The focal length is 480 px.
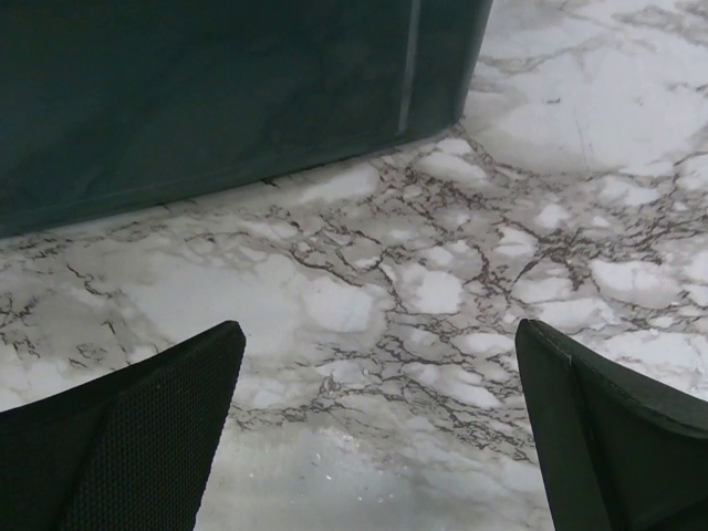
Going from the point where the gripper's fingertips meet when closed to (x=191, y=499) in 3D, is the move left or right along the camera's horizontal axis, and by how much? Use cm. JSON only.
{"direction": "left", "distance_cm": 4.7}

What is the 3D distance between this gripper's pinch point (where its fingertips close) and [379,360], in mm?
60

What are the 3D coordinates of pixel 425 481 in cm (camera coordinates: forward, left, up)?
(18.4, -2.8, -8.4)

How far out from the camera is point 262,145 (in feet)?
0.701

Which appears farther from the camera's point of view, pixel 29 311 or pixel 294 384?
pixel 29 311

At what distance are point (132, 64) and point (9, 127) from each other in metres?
0.052

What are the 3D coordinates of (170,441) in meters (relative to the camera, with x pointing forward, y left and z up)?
(0.109, 0.040, -0.039)

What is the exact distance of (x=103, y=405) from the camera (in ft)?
0.290

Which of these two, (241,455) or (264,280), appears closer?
(241,455)

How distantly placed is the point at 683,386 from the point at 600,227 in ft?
0.260

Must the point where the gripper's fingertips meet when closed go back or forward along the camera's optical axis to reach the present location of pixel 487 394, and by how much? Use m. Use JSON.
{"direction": "forward", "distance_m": 0.046}

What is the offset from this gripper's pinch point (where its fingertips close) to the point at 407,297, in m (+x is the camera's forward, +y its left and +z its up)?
(0.067, -0.017, 0.006)

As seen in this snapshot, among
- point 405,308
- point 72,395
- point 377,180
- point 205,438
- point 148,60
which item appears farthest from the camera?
point 377,180

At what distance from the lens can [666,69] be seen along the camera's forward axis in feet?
0.835

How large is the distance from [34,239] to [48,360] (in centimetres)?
6.4

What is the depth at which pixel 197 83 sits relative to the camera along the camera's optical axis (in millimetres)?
172

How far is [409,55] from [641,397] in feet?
0.485

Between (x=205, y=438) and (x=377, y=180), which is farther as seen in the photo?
(x=377, y=180)

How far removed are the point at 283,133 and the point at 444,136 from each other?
0.289ft

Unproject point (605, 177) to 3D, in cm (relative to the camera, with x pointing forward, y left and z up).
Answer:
(23.0, -12.7, 4.4)

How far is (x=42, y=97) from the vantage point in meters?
0.165

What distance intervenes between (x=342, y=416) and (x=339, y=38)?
0.470 feet

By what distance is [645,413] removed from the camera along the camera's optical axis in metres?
0.073

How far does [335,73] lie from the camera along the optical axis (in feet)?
0.594

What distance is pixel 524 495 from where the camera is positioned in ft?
0.582

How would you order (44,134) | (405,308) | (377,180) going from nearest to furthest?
1. (44,134)
2. (405,308)
3. (377,180)

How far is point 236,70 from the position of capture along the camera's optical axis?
170mm
